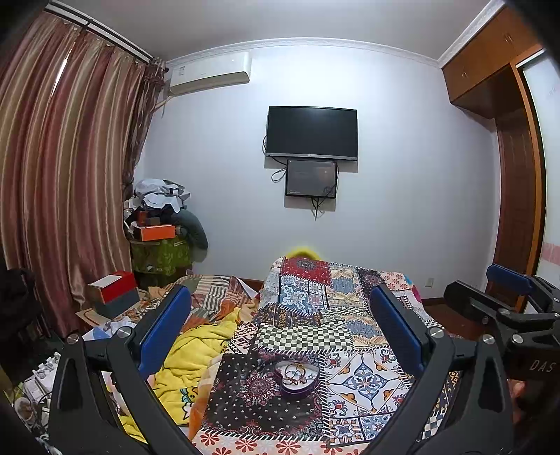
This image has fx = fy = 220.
[request] Compare the depth of the heart-shaped purple jewelry box and the air conditioner; which is closer to the camera?
[reply] the heart-shaped purple jewelry box
[request] Compare the depth of the yellow blanket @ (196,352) and the dark television; which is closer to the camera?
[reply] the yellow blanket
[request] Compare the depth of the smaller screen and the patchwork quilt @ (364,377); which is closer to the camera?
[reply] the patchwork quilt
[request] The smaller screen less wide than 20 cm?
[reply] no
[request] What distance separates the patchwork quilt from the yellow blanket?
[reply] approx. 44.6 cm
